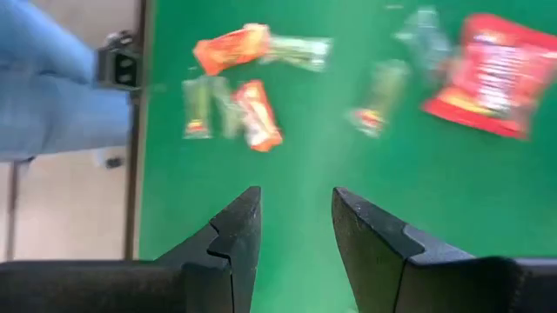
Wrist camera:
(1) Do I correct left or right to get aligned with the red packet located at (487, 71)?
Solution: The red packet located at (487, 71)? right.
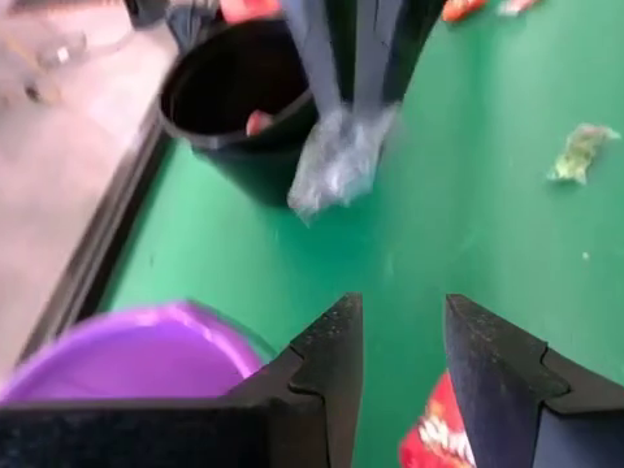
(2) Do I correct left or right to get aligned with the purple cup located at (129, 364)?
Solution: The purple cup located at (129, 364)? left.
